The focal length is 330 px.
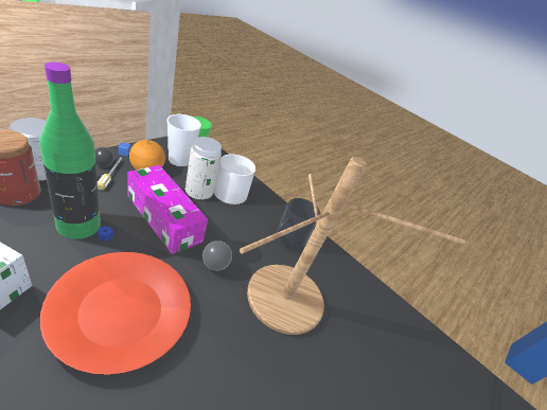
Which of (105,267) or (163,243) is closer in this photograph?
(105,267)

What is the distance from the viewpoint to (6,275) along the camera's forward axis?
445 millimetres

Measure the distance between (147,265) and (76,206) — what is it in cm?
15.7

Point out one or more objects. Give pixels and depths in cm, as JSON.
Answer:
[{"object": "mug", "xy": [290, 219], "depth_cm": 69.7}, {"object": "cup", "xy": [181, 138], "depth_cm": 79.5}]

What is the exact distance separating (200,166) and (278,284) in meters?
0.301

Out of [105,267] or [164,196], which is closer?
[105,267]

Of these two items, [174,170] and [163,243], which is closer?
[163,243]

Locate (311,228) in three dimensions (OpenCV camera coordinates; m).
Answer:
(0.080, 0.051, 0.715)

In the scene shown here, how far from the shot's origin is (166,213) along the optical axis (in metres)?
0.616

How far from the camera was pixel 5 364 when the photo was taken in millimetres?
411

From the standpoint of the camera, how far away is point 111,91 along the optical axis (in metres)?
1.095

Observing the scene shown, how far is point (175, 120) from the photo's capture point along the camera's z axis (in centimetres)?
83.3

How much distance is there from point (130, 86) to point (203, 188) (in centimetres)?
62.9

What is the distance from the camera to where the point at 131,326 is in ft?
1.626

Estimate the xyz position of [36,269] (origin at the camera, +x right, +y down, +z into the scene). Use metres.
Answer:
(-0.394, 0.108, 0.524)

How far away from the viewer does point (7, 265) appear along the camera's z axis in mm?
439

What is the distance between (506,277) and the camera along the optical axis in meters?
2.296

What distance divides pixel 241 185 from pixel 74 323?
0.433 m
